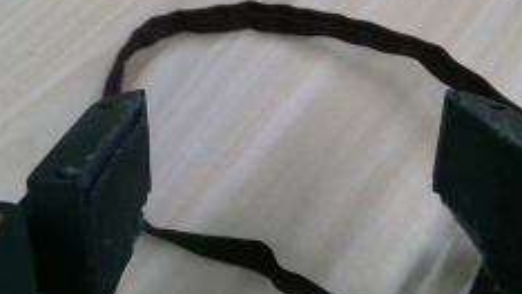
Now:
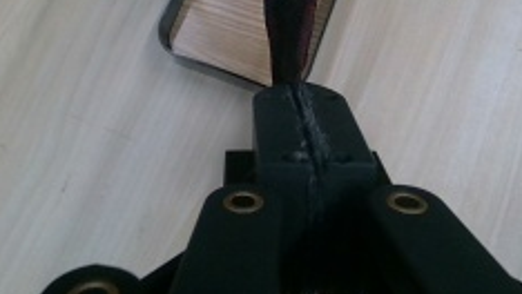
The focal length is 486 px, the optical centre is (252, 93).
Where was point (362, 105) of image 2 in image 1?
[375, 4]
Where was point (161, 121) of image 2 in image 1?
out of view
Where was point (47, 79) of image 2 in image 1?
out of view
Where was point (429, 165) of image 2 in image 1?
hidden
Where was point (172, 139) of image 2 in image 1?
out of view
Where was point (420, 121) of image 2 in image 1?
[457, 46]
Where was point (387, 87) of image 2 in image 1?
out of view
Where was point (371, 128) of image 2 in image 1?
hidden
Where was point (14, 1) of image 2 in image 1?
out of view
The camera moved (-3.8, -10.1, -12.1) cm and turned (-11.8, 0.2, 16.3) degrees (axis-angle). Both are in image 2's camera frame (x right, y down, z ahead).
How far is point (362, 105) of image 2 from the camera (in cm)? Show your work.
Same point in image 1: (375, 4)
Lens distortion: small
Without the rotation = (375, 4) rotated by (11.8, -0.2, -16.3) degrees = (335, -138)
Parallax in y = -138 − 105 = -243 px
Pixels from centre = -138 − 93 = -231 px
Depth = (focal length × move down − pixels from centre × move ahead) ÷ parallax = (486 × (-10.1) − (-231) × (-12.1)) ÷ (-243) = (-4908.6 − 2795.1) ÷ (-243) = -7703.7 ÷ (-243) = 31.7 cm
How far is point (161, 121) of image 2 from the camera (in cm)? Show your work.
Same point in image 1: out of view, so can't triangulate
Depth by eye ≈ 32.1 cm
